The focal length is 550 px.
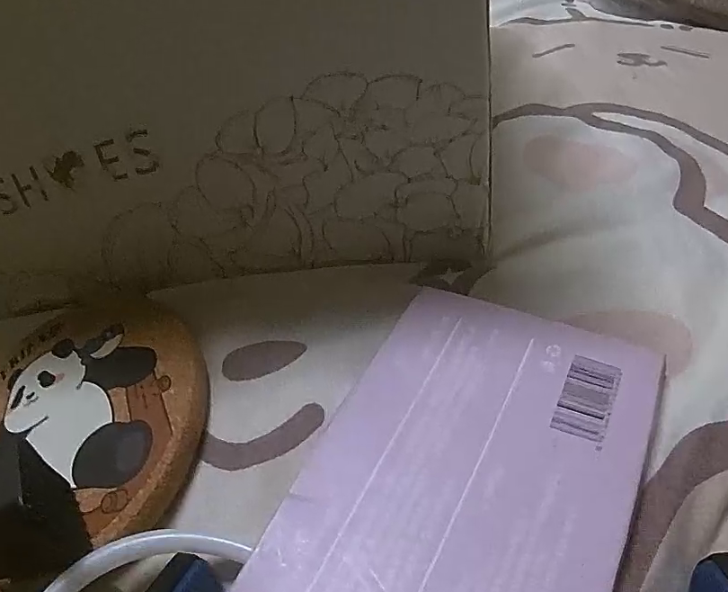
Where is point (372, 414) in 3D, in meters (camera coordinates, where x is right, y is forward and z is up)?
(0.002, 0.118, -0.025)

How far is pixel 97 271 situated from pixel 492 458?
0.14 meters

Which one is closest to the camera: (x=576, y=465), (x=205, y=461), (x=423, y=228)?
(x=576, y=465)

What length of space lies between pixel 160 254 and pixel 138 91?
53 millimetres

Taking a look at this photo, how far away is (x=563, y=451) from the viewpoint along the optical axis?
0.349 ft

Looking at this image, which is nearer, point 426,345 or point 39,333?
point 426,345

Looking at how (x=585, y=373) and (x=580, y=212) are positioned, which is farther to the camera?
(x=580, y=212)

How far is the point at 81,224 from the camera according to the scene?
0.16m

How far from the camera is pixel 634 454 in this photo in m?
0.10

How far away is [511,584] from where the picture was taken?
0.281 ft

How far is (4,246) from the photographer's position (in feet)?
0.54

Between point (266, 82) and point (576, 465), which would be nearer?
point (576, 465)

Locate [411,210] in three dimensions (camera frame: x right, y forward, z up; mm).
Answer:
(12, 150, 23)

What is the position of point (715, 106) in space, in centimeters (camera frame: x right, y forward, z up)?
(17.5, 23.7, 10.9)

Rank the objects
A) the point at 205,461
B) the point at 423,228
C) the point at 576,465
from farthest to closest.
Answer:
the point at 423,228 → the point at 205,461 → the point at 576,465

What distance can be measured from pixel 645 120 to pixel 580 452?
0.18 meters

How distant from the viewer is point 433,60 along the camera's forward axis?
12.2 centimetres

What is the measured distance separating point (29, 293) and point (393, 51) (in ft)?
0.48

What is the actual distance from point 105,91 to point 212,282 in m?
0.07

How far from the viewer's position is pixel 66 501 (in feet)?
0.35

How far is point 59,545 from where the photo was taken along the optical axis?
3.90 inches

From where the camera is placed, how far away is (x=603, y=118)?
226 mm

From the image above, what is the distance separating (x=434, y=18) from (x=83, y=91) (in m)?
0.09
